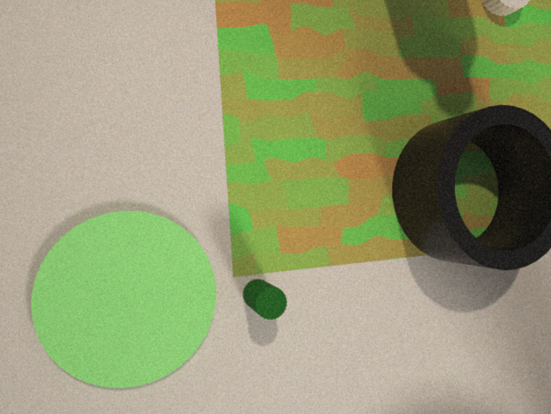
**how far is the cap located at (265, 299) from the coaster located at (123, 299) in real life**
8cm

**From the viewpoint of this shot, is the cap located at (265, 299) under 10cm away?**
No

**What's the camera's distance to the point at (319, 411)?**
29cm

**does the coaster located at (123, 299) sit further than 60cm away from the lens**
No

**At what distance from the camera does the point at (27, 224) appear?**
24cm

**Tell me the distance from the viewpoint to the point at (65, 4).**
25cm

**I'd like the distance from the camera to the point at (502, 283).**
33cm

